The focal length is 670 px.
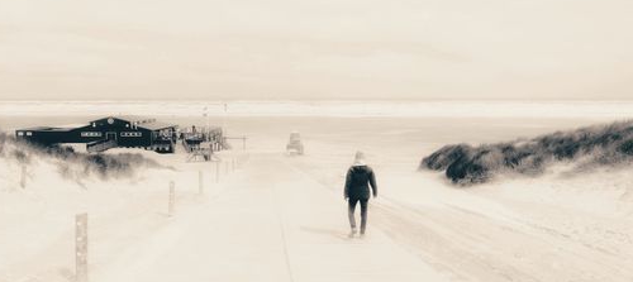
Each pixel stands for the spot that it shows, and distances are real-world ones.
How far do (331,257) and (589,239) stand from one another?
25.0 ft

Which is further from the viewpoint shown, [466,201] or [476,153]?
[476,153]

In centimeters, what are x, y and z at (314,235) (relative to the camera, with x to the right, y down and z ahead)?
(-4, 212, 1494)

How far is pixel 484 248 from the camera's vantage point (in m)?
14.6

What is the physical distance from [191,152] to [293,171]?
42.0ft

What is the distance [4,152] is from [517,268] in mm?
16741

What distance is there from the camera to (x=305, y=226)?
53.6 ft

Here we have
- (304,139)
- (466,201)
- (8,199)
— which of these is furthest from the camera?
(304,139)

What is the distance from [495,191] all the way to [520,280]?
50.4ft

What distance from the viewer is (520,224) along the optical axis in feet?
62.9

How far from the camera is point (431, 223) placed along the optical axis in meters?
18.2

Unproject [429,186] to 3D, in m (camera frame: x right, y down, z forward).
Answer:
(5.14, 2.07, 30.36)

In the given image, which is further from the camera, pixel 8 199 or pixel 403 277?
pixel 8 199

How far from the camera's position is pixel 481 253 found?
549 inches

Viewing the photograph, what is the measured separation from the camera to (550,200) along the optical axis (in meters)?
24.1

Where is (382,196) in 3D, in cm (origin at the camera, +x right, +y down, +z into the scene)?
(253, 212, 2544)

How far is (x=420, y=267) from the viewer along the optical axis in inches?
469

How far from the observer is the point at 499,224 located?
18.7 meters

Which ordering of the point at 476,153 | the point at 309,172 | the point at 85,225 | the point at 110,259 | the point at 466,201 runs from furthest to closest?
the point at 309,172 → the point at 476,153 → the point at 466,201 → the point at 110,259 → the point at 85,225

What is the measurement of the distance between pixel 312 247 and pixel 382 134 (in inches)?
2373

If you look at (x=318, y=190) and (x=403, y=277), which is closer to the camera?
(x=403, y=277)

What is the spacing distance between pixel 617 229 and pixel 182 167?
92.1 ft

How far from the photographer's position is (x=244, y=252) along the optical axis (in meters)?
13.1
